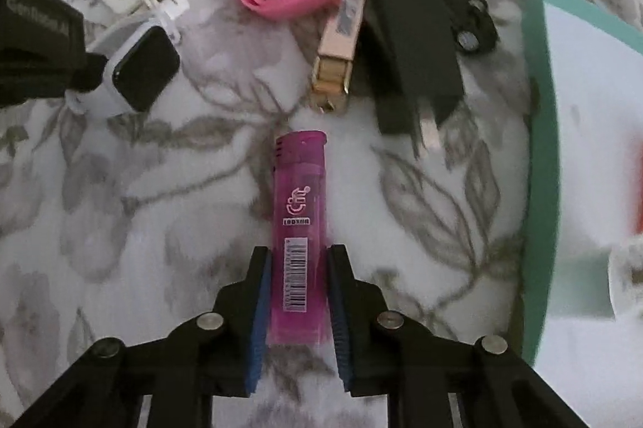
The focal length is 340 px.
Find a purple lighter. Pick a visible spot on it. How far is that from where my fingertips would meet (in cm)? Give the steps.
Where the fingertips would meet: at (297, 261), depth ≈ 12.9 cm
Purple lighter: at (299, 313), depth ≈ 11.0 cm
Forward = object depth - fingertip depth = 11.0 - 12.9 = -1.9 cm
Right of the fingertips ≈ 0.1 cm
Down from the fingertips ≈ 1.4 cm
Distance = sqrt(forward^2 + right^2 + down^2) = sqrt((-1.9)^2 + 0.1^2 + 1.4^2) = 2.4 cm
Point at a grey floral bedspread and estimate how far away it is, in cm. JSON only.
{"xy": [70, 230], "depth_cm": 14.0}
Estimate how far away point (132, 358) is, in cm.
6.4
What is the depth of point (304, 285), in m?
0.112
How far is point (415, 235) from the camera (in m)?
0.127
